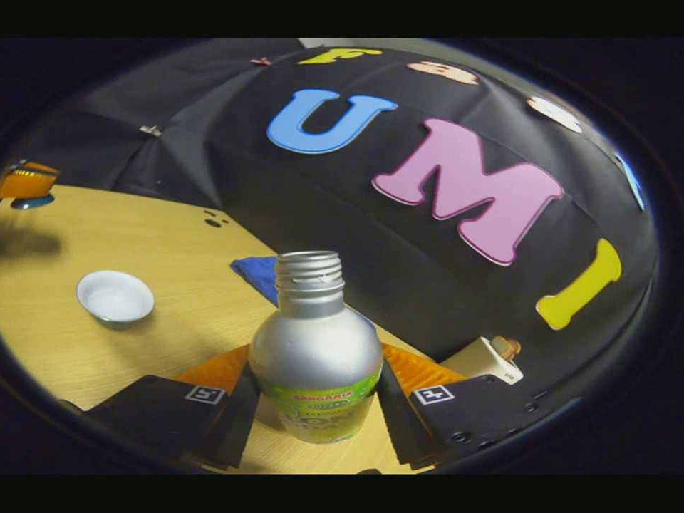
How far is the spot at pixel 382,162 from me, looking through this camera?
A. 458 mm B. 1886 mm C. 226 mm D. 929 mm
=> A. 458 mm
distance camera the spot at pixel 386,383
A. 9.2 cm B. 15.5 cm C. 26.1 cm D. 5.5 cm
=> A. 9.2 cm
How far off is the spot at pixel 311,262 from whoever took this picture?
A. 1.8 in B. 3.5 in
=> B. 3.5 in
